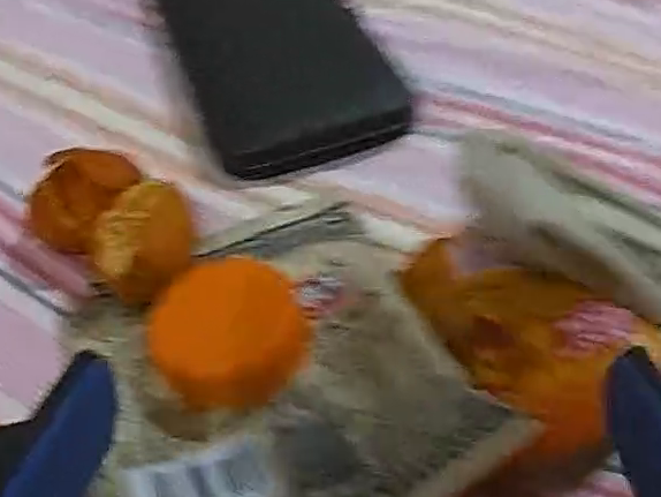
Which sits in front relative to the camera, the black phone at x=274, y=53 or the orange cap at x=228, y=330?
the orange cap
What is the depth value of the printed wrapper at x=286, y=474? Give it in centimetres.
~14.7cm
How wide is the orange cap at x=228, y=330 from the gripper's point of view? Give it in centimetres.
~4.0cm
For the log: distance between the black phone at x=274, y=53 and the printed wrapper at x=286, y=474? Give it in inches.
~7.1in
